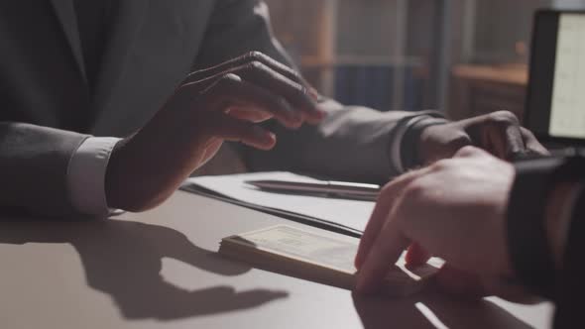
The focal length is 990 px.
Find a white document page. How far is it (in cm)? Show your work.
Position in the image: (290, 201)
Opposite edges: (188, 179), (369, 217)
Apparent size = sqrt((369 - 188)^2 + (217 - 179)^2) = 185 px
Real size ≈ 16.0 cm
Depth = focal length * real size / apparent size = 990 * 16.0 / 185 = 85.6 cm
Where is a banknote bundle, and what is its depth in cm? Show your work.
Position in the image: (316, 259)
Opposite edges: (223, 239), (429, 280)
Apparent size = sqrt((429 - 223)^2 + (280 - 239)^2) = 210 px
Real size ≈ 14.7 cm
Depth = focal length * real size / apparent size = 990 * 14.7 / 210 = 69.3 cm
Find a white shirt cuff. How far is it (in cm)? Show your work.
Position in the image: (90, 175)
Opposite edges: (85, 214), (95, 137)
Apparent size = sqrt((95 - 85)^2 + (214 - 137)^2) = 78 px
Real size ≈ 6.4 cm
Depth = focal length * real size / apparent size = 990 * 6.4 / 78 = 81.2 cm
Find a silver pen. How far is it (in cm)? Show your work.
Position in the image: (321, 188)
Opposite edges: (246, 182), (379, 192)
Apparent size = sqrt((379 - 246)^2 + (192 - 182)^2) = 133 px
Real size ≈ 12.1 cm
Depth = focal length * real size / apparent size = 990 * 12.1 / 133 = 90.1 cm
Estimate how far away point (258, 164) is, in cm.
119.5
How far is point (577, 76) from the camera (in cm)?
116.4
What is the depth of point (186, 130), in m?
0.776
